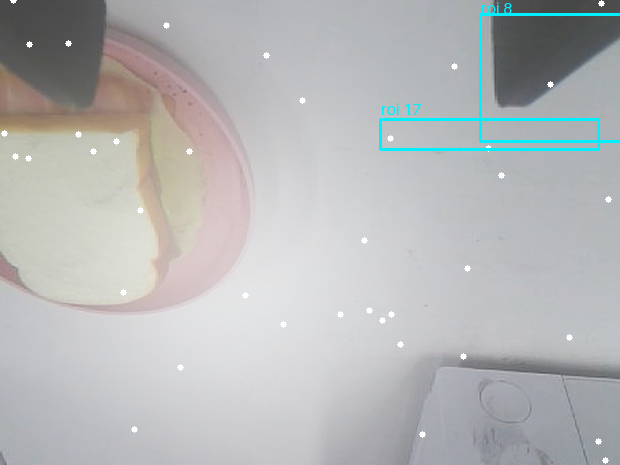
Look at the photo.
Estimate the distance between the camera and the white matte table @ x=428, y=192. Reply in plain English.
43.9 cm.
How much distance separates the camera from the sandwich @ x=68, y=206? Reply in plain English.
Roughly 39.2 cm from the viewpoint.
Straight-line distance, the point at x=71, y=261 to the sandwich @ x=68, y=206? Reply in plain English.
Looks like 4.4 cm.
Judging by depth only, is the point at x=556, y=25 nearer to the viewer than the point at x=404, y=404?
yes
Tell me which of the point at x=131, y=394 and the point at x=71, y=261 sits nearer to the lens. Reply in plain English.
That would be the point at x=71, y=261.
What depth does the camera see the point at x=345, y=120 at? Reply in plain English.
I'd say 40.8 cm.
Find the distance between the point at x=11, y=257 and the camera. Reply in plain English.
Depth: 42.1 cm.
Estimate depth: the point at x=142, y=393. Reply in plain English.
I'd say 59.1 cm.
